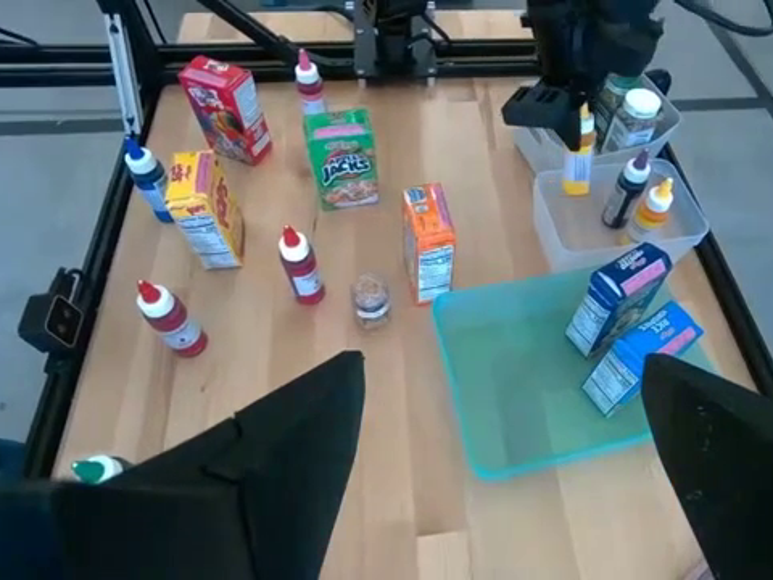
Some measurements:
Picture-wise, is the green tray at [532, 421] up or down from the orange carton at [427, 219]?
down
What sideways direction in this view does the orange carton at [427, 219] need to be moved for it to be in line with the gripper?
right
left or right: which way must the green tray at [532, 421] shift to be centred horizontally in the frame?
left
